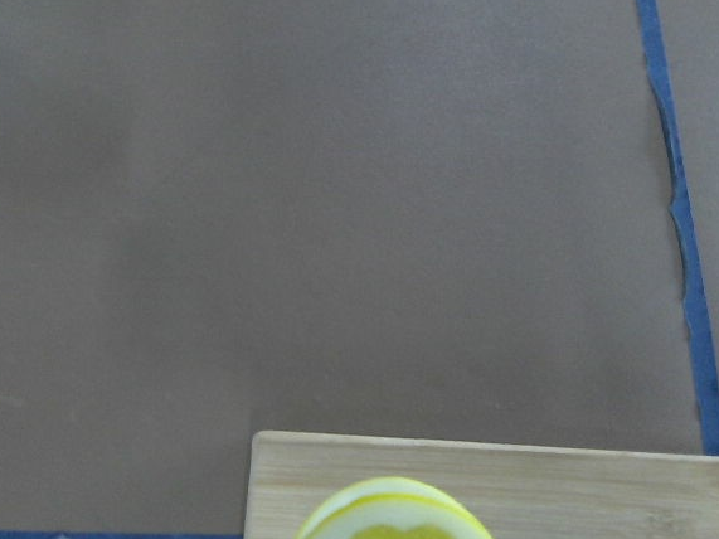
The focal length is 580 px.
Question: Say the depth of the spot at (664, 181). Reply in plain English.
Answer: The depth of the spot at (664, 181) is 27.1 centimetres.

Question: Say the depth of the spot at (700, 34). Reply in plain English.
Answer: The depth of the spot at (700, 34) is 28.8 centimetres.

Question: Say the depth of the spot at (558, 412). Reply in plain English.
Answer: The depth of the spot at (558, 412) is 24.8 centimetres.

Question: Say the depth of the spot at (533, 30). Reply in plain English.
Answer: The depth of the spot at (533, 30) is 29.3 centimetres.

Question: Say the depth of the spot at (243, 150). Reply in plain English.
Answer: The depth of the spot at (243, 150) is 28.3 centimetres.

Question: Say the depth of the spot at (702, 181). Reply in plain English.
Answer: The depth of the spot at (702, 181) is 27.0 centimetres.

